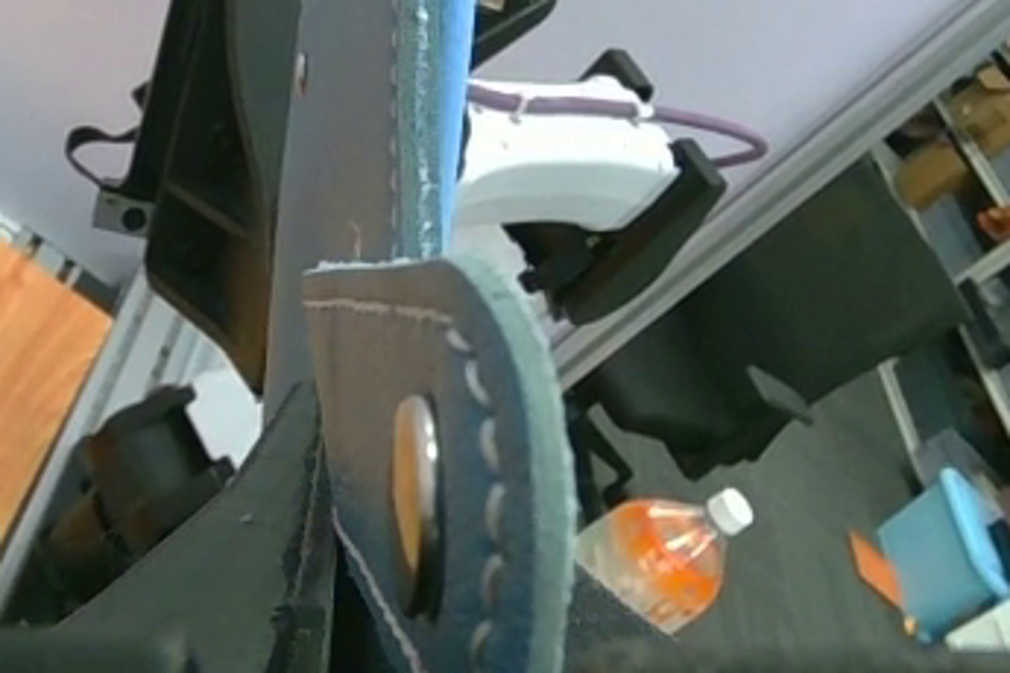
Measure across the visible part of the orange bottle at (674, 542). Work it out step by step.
True size ≈ 8.9 cm
Opposite edges: (633, 501), (718, 586)
Size in pixels = √((718 − 633)² + (586 − 501)²) = 120 px
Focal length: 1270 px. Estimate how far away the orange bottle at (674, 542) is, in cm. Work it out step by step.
Depth = focal length × true size / size in pixels = 1270 × 8.9 / 120 = 94.2 cm
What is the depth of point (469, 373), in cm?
7.1
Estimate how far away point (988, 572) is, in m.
3.96
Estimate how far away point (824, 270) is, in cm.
273.3
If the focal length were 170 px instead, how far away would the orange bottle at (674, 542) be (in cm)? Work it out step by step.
Depth = focal length × true size / size in pixels = 170 × 8.9 / 120 = 12.6 cm
